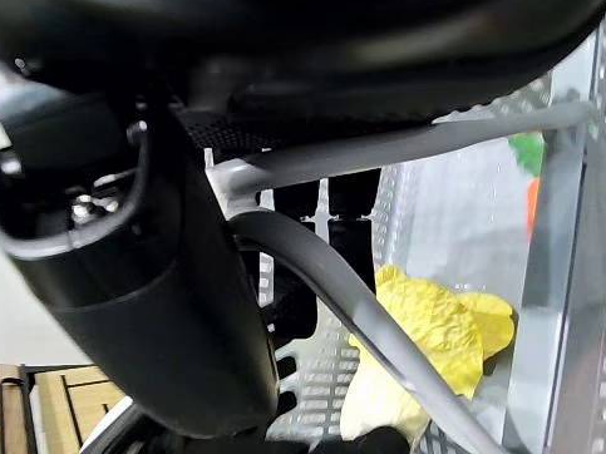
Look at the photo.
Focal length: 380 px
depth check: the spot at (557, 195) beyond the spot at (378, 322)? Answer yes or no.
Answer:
yes
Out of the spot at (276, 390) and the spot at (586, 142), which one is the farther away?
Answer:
the spot at (586, 142)
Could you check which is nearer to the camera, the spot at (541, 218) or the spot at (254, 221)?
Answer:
the spot at (254, 221)
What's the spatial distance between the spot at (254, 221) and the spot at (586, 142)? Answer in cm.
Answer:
~14.6 cm
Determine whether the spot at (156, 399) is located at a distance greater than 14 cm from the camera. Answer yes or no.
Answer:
no
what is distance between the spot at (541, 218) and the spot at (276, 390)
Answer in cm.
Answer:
~13.3 cm
